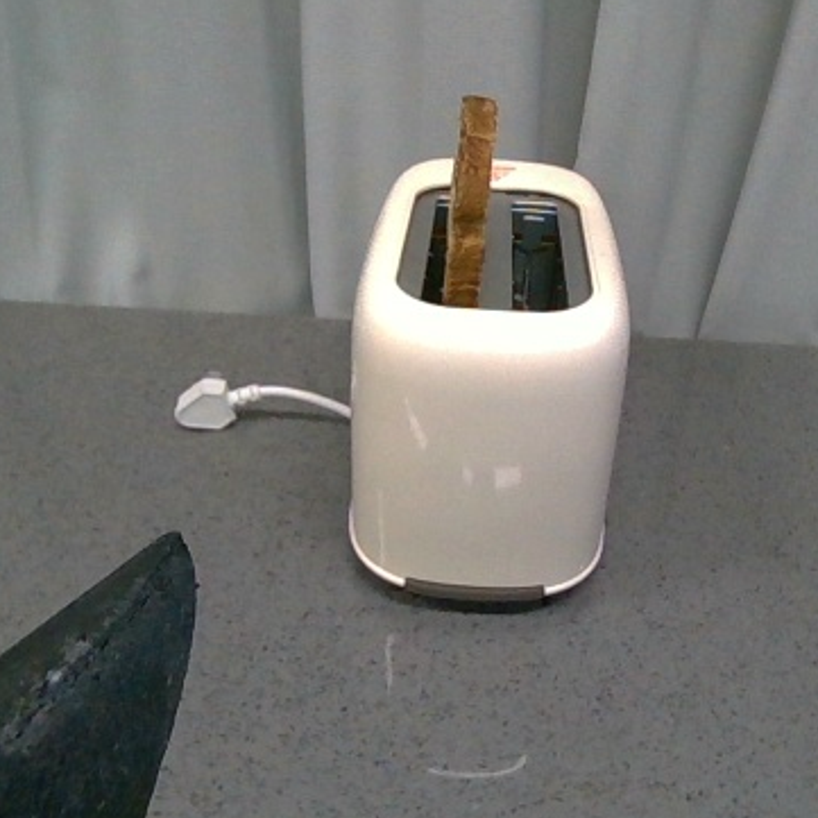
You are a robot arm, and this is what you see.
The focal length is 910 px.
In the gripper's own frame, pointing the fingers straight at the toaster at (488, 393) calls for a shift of 0.3 inches left and 4.8 inches down.
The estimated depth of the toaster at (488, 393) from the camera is 15.2 inches.
